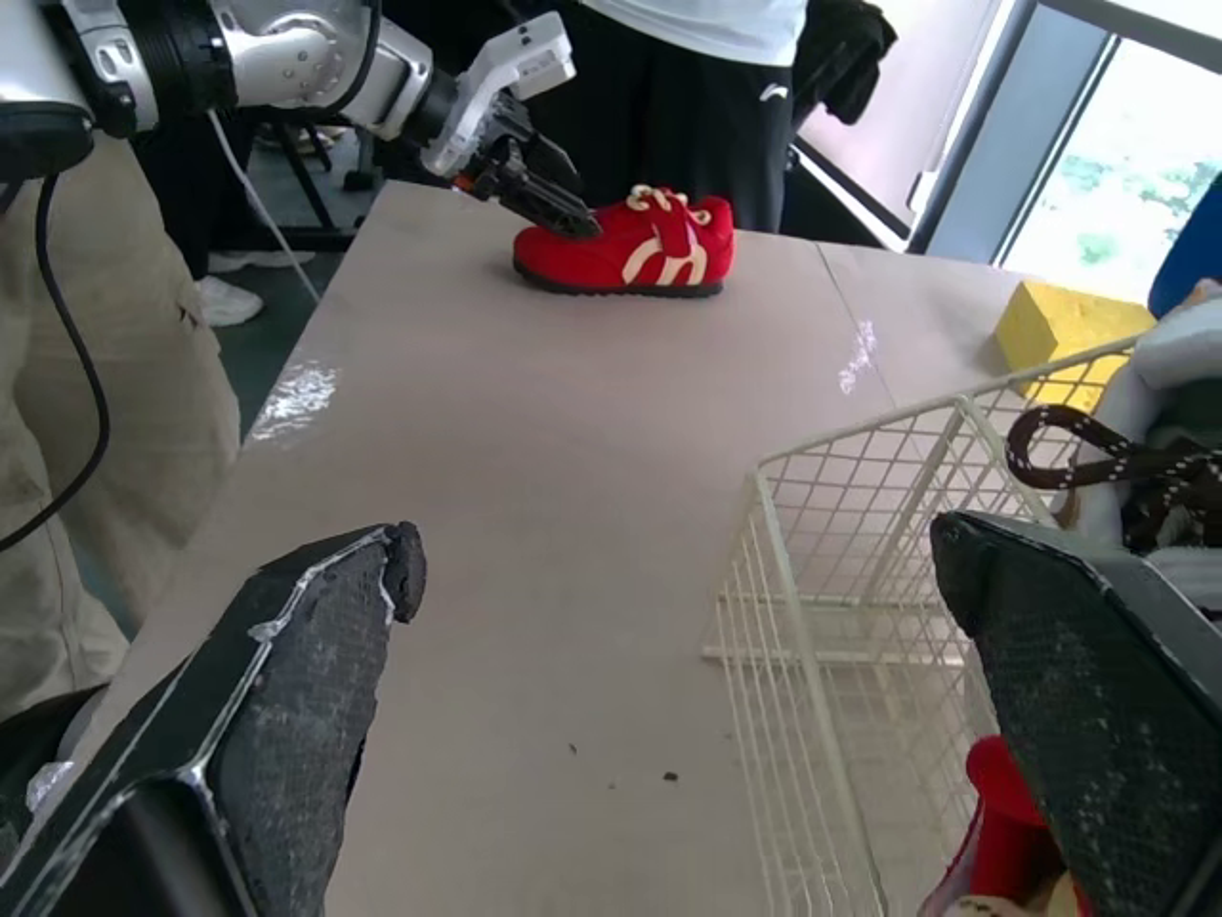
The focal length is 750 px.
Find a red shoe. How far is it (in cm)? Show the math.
Position in the image: (659, 247)
Edges: (518, 236), (732, 244)
Span in the image = √((732 - 518)² + (244 - 236)²) = 214 px
True span ≈ 15.5 cm
Depth = focal length · true span / span in the image = 750 · 15.5 / 214 = 54.3 cm
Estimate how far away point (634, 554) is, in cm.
35.5
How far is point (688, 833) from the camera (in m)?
0.262
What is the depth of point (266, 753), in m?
0.066
